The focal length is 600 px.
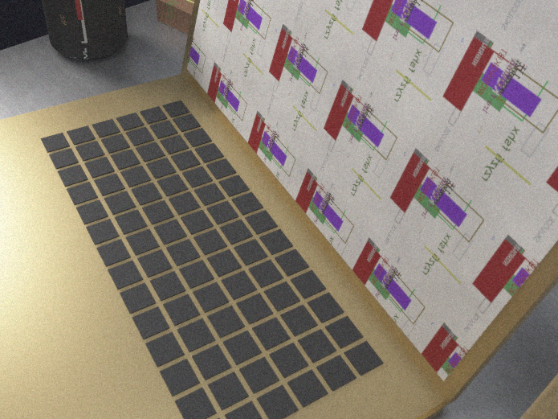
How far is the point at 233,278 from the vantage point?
363 millimetres

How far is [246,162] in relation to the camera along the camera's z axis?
0.437m

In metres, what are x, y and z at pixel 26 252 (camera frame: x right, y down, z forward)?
(-0.153, 0.026, 0.362)

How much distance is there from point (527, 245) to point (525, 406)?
12.4 centimetres

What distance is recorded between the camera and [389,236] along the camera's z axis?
33.6 centimetres

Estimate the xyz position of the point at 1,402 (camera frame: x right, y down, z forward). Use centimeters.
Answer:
(-14.0, 9.7, 29.8)

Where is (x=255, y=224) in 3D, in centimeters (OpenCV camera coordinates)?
(-1.5, 1.0, 39.5)

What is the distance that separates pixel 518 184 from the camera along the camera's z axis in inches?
10.42

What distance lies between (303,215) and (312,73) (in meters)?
0.094

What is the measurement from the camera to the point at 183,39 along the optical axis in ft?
1.844

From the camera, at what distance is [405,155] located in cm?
31.6

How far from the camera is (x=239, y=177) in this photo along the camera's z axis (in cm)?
42.4

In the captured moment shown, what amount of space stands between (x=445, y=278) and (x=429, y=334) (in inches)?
1.43

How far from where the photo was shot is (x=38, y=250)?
0.364 metres

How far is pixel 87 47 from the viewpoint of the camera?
508 mm

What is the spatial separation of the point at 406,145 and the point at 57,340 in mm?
215
